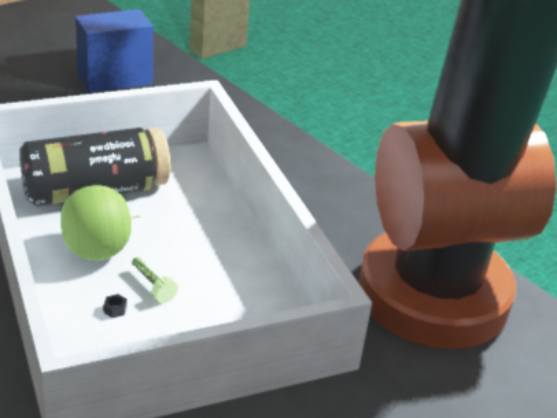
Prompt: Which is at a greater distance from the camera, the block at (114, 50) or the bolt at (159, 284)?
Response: the block

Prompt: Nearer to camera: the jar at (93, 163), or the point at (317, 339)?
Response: the point at (317, 339)

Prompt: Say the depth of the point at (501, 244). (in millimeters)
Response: 2073 millimetres

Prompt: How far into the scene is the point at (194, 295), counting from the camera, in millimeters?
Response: 827 millimetres

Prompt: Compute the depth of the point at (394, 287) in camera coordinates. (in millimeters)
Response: 812 millimetres

